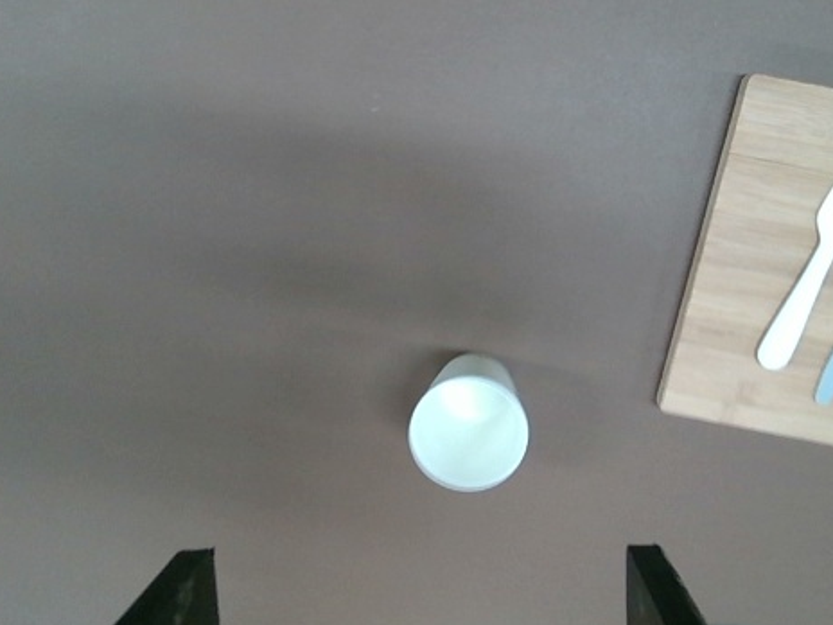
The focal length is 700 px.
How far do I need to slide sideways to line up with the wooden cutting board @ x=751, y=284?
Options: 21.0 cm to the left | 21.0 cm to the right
21.0 cm to the right

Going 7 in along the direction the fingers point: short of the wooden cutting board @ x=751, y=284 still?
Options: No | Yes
Yes

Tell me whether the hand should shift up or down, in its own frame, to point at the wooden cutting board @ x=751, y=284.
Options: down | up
up

